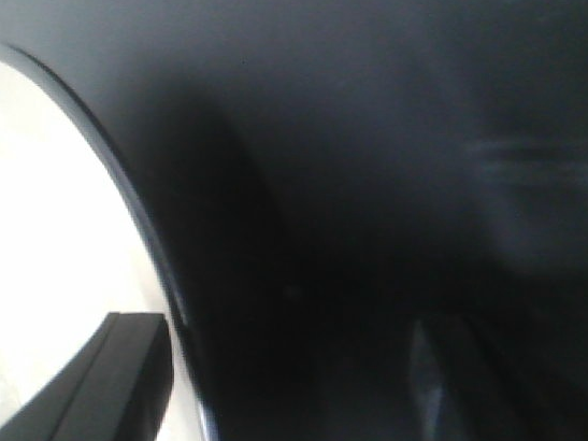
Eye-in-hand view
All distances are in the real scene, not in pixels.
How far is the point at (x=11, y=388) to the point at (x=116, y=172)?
14.8 cm

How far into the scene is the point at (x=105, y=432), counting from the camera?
7.1 cm

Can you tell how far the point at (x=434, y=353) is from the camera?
9.7 cm

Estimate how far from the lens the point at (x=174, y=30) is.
16.4 cm

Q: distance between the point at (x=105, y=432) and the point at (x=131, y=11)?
14.4 cm

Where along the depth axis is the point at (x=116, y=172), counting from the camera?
11.3 cm

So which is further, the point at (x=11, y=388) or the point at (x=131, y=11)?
the point at (x=11, y=388)

